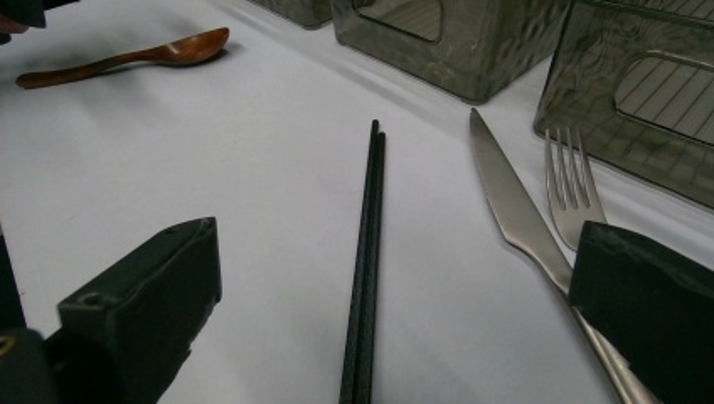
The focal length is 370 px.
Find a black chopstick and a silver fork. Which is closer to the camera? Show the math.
Black chopstick: pixel (352, 364), depth ≈ 13.8 cm
Silver fork: pixel (576, 206), depth ≈ 17.6 cm
Depths: 13.8 < 17.6
Closer: black chopstick
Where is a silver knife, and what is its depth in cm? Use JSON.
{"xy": [519, 219], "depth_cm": 17.3}
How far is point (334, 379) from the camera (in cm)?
13.7
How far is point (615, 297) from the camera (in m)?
0.07
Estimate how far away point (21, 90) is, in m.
0.31
